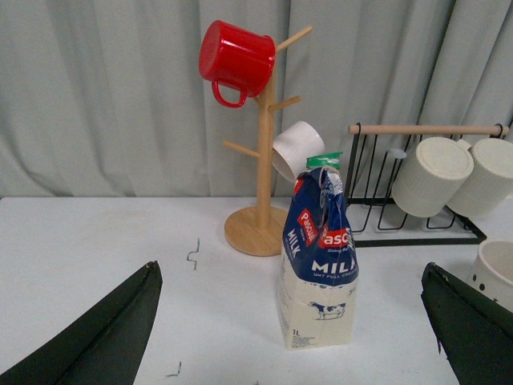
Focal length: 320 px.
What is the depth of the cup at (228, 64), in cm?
38.1
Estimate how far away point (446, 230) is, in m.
0.55
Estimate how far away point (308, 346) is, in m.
0.36
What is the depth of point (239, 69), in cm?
36.2
